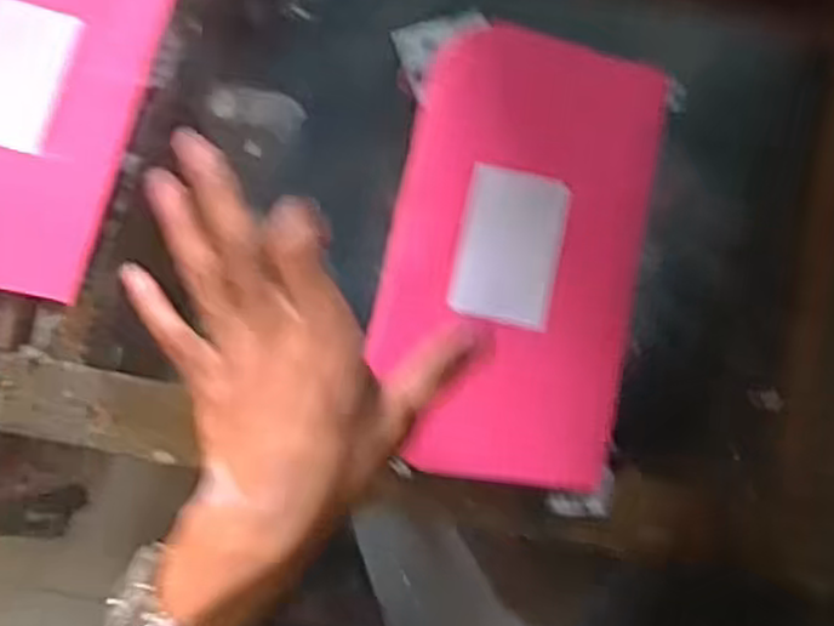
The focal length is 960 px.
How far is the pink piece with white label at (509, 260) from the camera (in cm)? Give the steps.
Edges: (551, 36), (473, 481)
Actual size ≈ 23.5 cm
Size in pixels = sqrt((551 - 473)^2 + (481 - 36)^2) = 452 px
Depth = focal length * actual size / size in pixels = 960 * 23.5 / 452 = 49.9 cm
